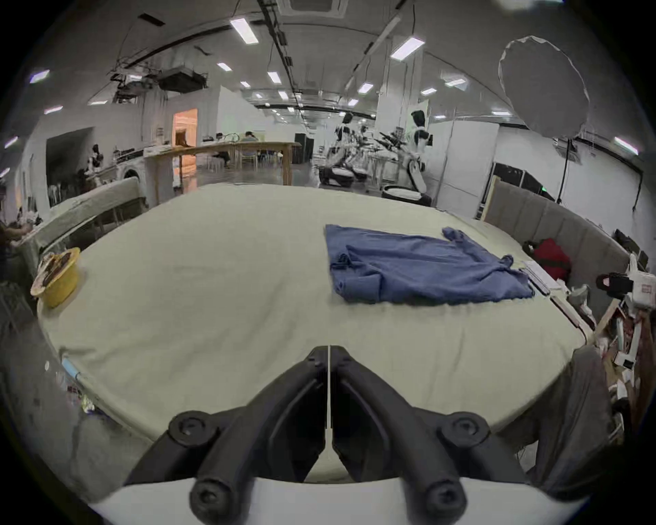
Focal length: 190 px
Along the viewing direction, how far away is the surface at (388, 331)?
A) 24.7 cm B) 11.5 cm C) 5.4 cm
A) 24.7 cm

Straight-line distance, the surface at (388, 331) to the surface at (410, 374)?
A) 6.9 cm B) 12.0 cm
A) 6.9 cm

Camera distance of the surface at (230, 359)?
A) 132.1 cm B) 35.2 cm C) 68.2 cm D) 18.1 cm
D) 18.1 cm

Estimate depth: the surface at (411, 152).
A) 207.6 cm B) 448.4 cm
A) 207.6 cm

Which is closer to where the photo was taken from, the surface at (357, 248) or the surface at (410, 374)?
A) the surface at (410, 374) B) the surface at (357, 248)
A) the surface at (410, 374)

